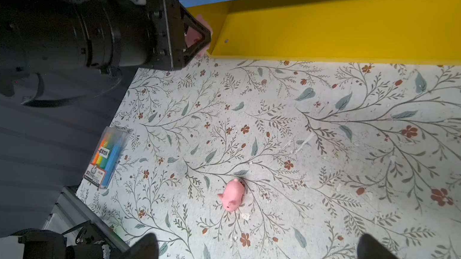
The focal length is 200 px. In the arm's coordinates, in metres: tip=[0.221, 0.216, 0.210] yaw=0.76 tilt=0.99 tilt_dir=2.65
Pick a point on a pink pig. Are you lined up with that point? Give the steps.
Pink pig: at (231, 197)
Where the gripper would land if lowered vertically: (324, 235)
Offset right in the picture ≈ -0.126 m
Offset up in the picture ≈ 0.050 m
Picture right, in the arm's axes = (cos(yaw), sin(yaw)) = (cos(0.76), sin(0.76)) = (0.725, 0.689)
Picture up, in the arm's axes = (-sin(yaw), cos(yaw)) = (-0.689, 0.725)
Move = offset right · picture right + offset up · picture up = -0.126 · (0.725, 0.689) + 0.050 · (-0.689, 0.725) = (-0.126, -0.051) m
Target = tip + move = (0.221, 0.216) + (-0.126, -0.051) = (0.095, 0.165) m
Distance to move = √((-0.126)² + (-0.051)²) = 0.136 m
Lined up (within 0.02 m)? 0.136 ≥ 0.02, so no
